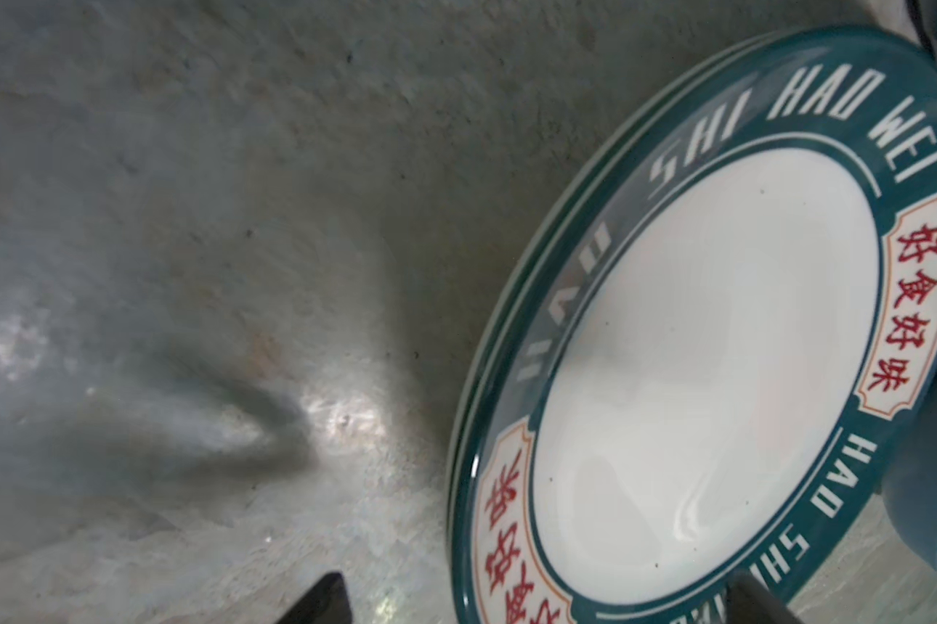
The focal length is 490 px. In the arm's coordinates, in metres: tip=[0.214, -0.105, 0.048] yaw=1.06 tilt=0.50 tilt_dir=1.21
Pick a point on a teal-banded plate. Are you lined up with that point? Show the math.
Teal-banded plate: pixel (710, 352)
Where the gripper would land: (493, 531)
Error right in the image ≈ 0.078 m
Error up in the image ≈ 0.016 m
Image right, in the arm's axes = (cos(yaw), sin(yaw)) = (cos(1.06), sin(1.06)) = (0.489, 0.872)
Image up, in the arm's axes = (-sin(yaw), cos(yaw)) = (-0.872, 0.489)
Move = error right * image right + error up * image up = 0.078 * (0.489, 0.872) + 0.016 * (-0.872, 0.489) = (0.024, 0.076) m
New position = tip + move = (0.214, -0.105) + (0.024, 0.076) = (0.238, -0.029) m
Distance to move = sqrt(0.024^2 + 0.076^2) = 0.080 m
Lined up (within 0.02 m)? 0.080 >= 0.02, so no
